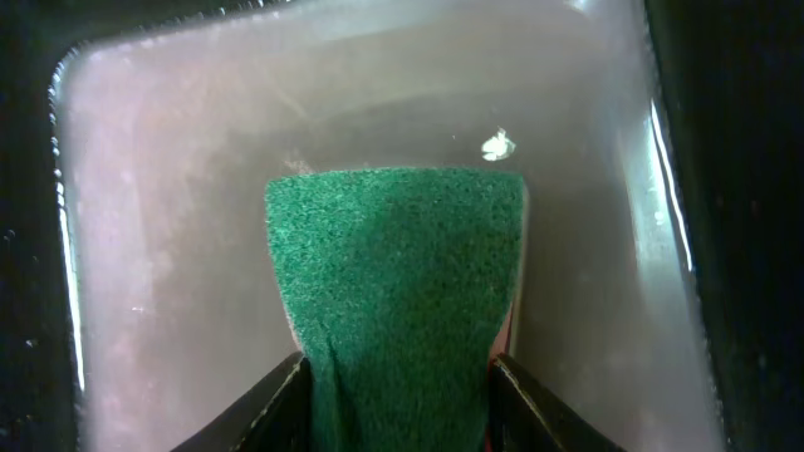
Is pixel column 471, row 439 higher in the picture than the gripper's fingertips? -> no
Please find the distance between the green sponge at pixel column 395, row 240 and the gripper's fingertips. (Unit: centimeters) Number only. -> 3.3
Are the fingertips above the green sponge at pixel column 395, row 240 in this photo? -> no
